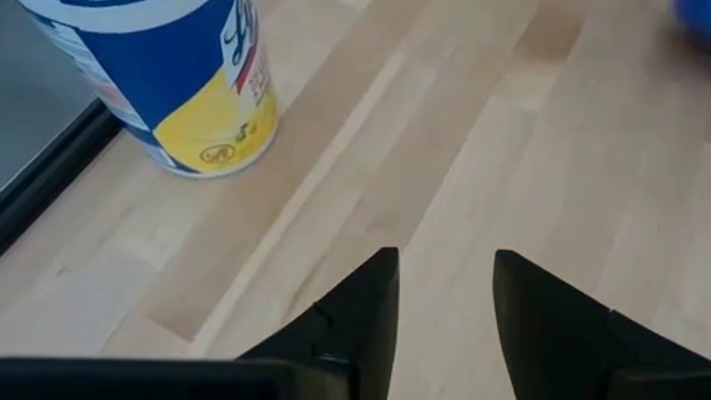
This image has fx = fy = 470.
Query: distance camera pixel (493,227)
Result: That's 35.8 centimeters.
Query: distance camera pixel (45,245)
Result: That's 35.0 centimeters.
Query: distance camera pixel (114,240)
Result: That's 35.2 centimeters.
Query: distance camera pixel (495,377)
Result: That's 31.6 centimeters.
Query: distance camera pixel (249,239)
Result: That's 35.3 centimeters.
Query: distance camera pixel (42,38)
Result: That's 40.6 centimeters.
